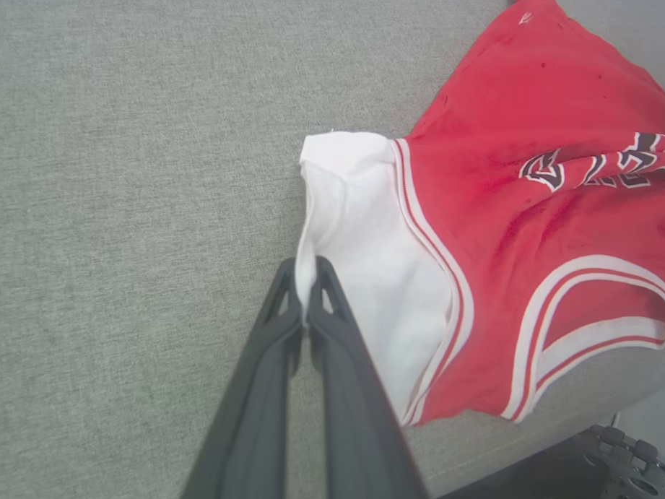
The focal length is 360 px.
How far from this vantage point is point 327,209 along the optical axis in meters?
0.16

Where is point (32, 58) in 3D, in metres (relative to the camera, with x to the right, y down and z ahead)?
(-0.178, -0.114, 0.194)

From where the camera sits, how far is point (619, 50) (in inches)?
13.28

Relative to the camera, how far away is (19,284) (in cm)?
15.7

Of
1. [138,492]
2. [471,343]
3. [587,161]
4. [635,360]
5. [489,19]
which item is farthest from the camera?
[489,19]

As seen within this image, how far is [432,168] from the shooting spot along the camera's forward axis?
212 millimetres

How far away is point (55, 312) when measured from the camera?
0.519 ft

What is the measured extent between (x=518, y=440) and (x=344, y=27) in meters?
0.30

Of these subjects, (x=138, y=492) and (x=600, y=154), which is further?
(x=600, y=154)

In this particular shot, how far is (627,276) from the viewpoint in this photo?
0.786 feet

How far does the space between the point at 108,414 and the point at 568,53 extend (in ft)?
1.35

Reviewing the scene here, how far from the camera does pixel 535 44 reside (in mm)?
288

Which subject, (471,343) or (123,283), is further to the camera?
(471,343)

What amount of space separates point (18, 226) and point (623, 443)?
635 mm

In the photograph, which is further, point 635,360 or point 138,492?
point 635,360

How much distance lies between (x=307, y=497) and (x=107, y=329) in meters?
0.12

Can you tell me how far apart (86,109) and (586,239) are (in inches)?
12.68

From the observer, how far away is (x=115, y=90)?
19.7cm

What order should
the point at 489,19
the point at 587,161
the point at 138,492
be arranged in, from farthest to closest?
the point at 489,19, the point at 587,161, the point at 138,492

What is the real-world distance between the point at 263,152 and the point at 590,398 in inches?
10.28

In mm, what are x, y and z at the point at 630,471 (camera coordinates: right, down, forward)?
(356, 266, 417)

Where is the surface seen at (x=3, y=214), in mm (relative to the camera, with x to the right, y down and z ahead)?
(-162, -17, 163)

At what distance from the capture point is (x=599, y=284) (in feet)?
0.77
